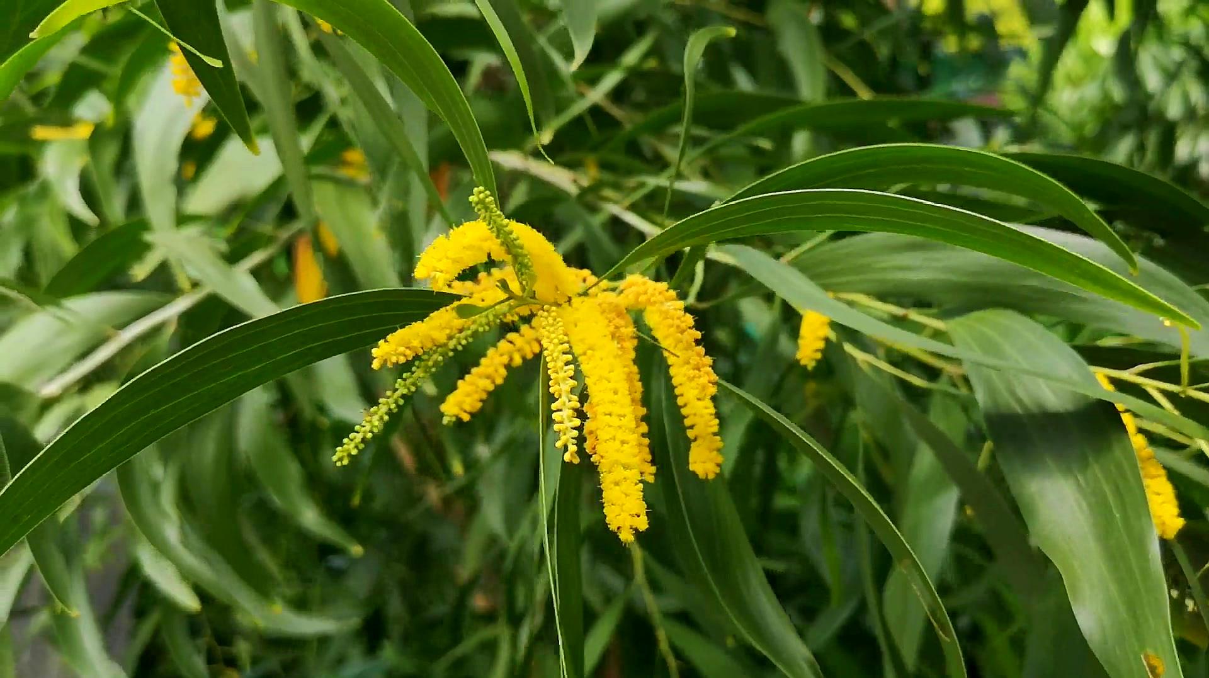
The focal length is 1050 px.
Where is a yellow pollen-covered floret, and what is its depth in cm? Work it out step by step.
Pixel: (609, 416)
Edge pixels: (583, 298), (631, 539)
Size in pixels = √((631 − 583)² + (539 − 298)²) = 246 px
True size ≈ 6.5 cm
Distance = focal length × true size ÷ size in pixels = 1050 × 6.5 ÷ 246 = 27.7 cm
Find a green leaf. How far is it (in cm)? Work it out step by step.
Pixel: (896, 223)
Edge pixels: (630, 252), (1196, 324)
Size in pixels = √((1196 − 630)² + (324 − 252)²) = 571 px
True size ≈ 14.4 cm
Distance = focal length × true size ÷ size in pixels = 1050 × 14.4 ÷ 571 = 26.5 cm
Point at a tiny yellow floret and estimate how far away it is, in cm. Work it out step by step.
Pixel: (1151, 475)
Edge pixels: (1101, 372), (1174, 538)
Size in pixels = √((1174 − 1101)² + (538 − 372)²) = 181 px
True size ≈ 5.5 cm
Distance = focal length × true size ÷ size in pixels = 1050 × 5.5 ÷ 181 = 31.9 cm
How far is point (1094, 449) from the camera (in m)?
0.318
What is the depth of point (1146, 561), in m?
0.298
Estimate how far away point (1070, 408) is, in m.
0.329
